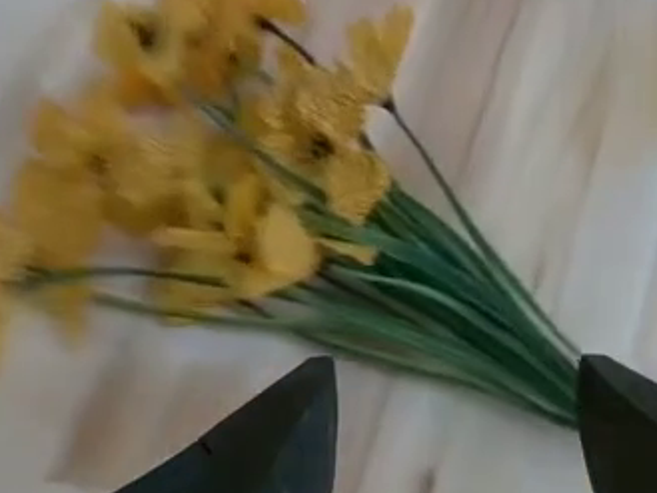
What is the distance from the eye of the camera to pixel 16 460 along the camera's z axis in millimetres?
159

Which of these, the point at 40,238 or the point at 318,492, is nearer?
the point at 318,492

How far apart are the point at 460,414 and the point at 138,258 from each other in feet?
0.369

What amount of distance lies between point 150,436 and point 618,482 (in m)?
0.124

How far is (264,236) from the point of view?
0.514 ft

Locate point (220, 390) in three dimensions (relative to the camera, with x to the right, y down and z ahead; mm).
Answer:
(-29, 40, 180)

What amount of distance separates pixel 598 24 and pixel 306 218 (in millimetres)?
180

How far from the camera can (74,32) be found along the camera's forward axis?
18.0cm

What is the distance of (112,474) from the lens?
166mm

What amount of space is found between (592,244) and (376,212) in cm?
10.9

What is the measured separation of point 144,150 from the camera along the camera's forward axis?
16.5cm

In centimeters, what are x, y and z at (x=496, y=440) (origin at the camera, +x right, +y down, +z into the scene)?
(5.8, 6.6, 21.3)

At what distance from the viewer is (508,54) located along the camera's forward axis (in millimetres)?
242

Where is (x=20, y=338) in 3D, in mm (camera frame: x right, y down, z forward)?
(-74, 23, 164)

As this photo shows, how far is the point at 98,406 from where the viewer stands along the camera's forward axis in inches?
6.61

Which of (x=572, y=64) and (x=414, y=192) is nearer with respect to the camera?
(x=414, y=192)

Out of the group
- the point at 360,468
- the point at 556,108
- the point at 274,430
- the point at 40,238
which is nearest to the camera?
the point at 274,430

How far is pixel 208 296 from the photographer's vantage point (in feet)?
0.573

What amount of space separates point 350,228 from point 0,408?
3.76 inches

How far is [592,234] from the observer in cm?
24.7

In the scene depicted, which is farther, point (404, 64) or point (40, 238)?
point (404, 64)

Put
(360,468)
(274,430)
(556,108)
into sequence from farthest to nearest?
(556,108) → (360,468) → (274,430)

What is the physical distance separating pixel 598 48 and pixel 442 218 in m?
0.115
